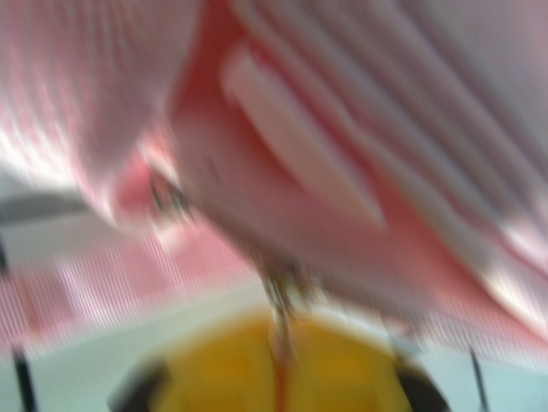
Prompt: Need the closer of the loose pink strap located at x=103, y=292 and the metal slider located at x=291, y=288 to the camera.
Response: the metal slider

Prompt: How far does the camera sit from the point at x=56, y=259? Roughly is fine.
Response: 121 mm

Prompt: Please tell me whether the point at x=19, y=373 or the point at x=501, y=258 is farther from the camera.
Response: the point at x=19, y=373

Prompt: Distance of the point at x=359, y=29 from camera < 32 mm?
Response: no

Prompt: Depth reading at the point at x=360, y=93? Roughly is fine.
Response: 66 mm

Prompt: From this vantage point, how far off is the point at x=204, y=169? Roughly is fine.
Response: 70 mm

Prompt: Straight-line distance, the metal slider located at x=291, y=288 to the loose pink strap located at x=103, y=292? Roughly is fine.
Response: 80 mm

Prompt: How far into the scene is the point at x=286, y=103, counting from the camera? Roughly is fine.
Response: 64 mm

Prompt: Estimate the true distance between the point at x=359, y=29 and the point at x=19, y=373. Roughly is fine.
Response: 146 mm

